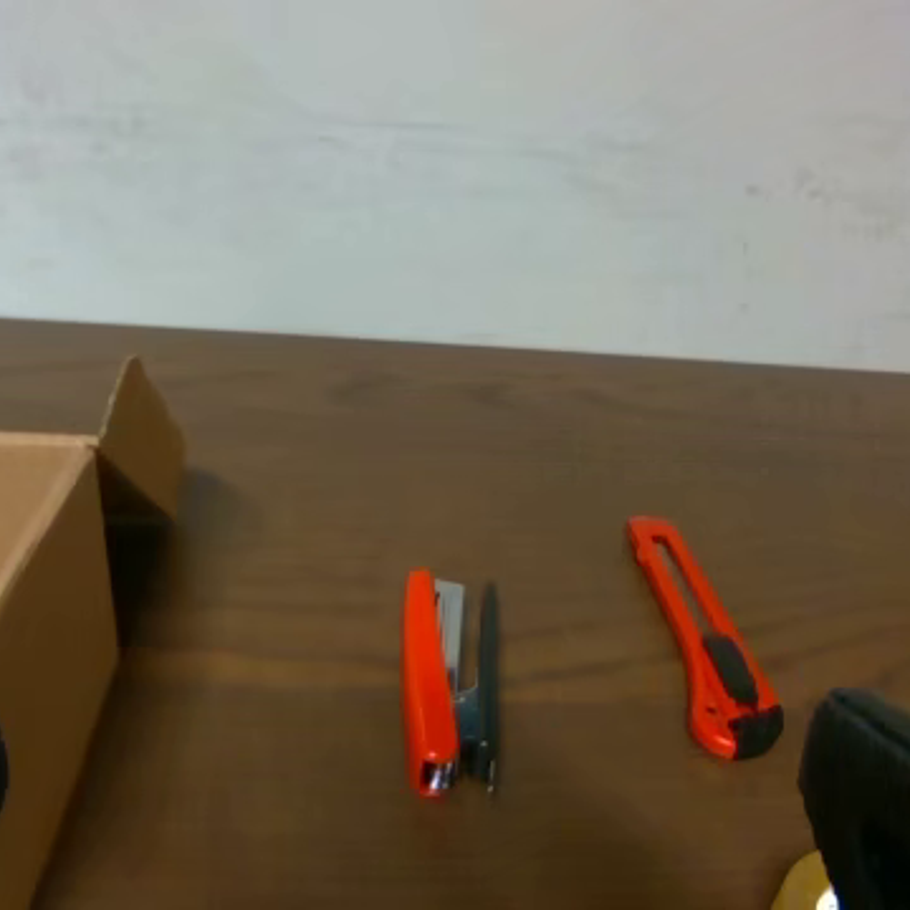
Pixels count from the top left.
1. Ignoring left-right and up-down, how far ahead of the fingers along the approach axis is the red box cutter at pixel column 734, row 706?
0.174 meters in the pointing direction.
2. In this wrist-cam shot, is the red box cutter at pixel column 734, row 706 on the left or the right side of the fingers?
Right for the red box cutter at pixel column 734, row 706.
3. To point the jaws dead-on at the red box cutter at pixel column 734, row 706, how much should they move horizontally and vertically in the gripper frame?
You'd move 0.130 meters right and 0.148 meters down.
